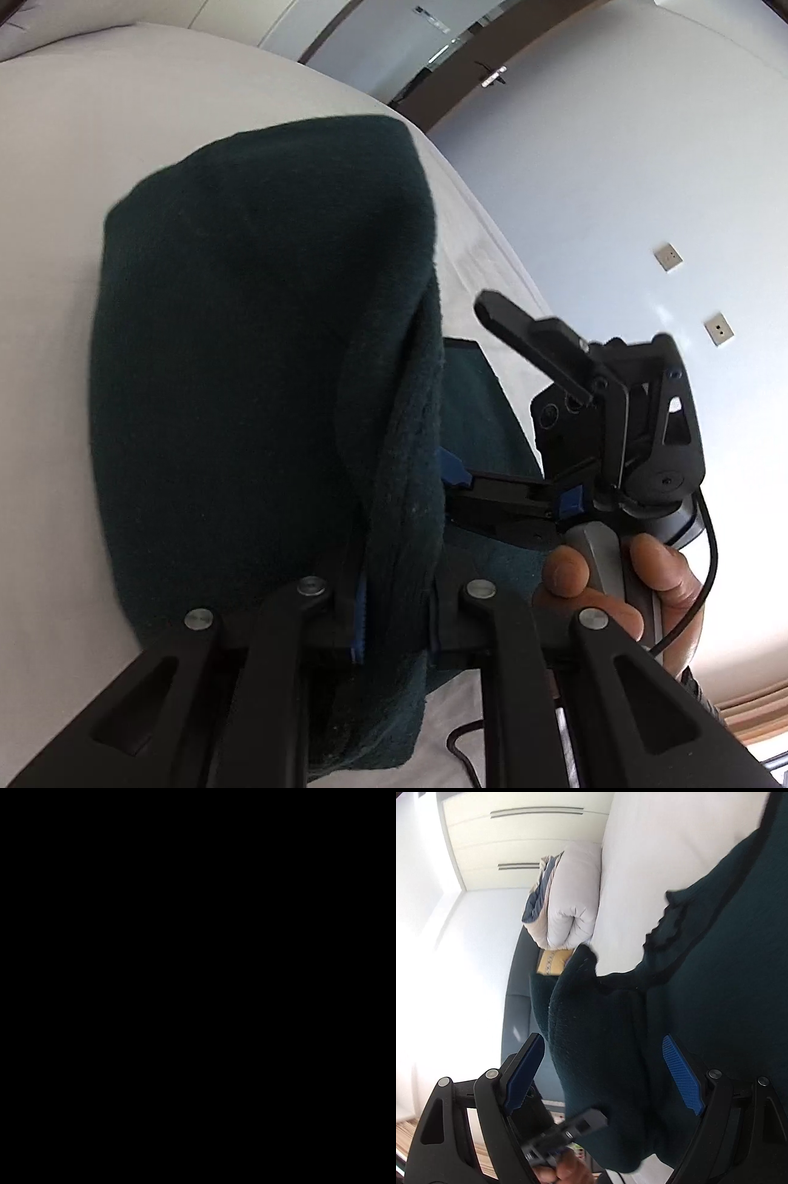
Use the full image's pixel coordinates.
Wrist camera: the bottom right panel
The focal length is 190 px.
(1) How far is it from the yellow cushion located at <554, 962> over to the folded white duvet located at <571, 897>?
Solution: around 0.7 metres
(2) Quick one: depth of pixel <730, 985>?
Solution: around 0.1 metres
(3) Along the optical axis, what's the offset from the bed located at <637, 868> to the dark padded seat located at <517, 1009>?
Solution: around 1.5 metres
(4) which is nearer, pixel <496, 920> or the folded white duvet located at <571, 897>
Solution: the folded white duvet located at <571, 897>
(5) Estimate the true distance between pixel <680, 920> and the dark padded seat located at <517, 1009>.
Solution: around 1.9 metres
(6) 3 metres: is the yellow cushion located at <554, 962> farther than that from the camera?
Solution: no
